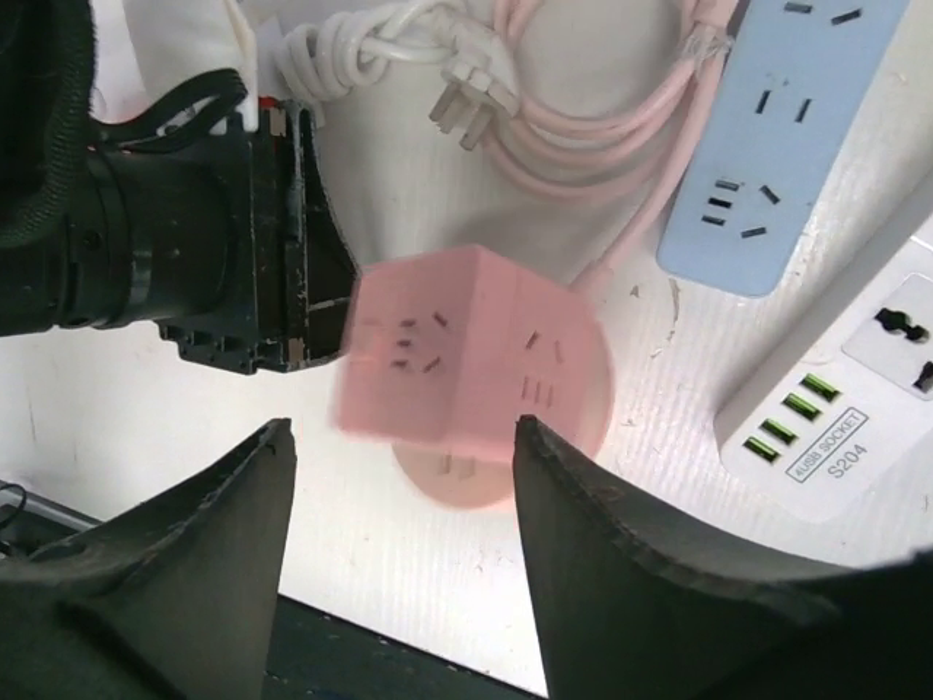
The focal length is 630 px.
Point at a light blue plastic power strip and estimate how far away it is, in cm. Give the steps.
Position in the image: (809, 44)
Edge pixels: (716, 102), (835, 158)
Size in pixels = sqrt((835 - 716)**2 + (158 - 102)**2) = 132 px
True size ~ 4.3 cm
Depth = focal length * true size / size in pixels = 630 * 4.3 / 132 = 20.5 cm
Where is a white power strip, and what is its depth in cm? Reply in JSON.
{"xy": [911, 328], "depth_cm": 21.2}
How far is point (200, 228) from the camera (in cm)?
20.7
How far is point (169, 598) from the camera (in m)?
0.068
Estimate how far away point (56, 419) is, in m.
0.439
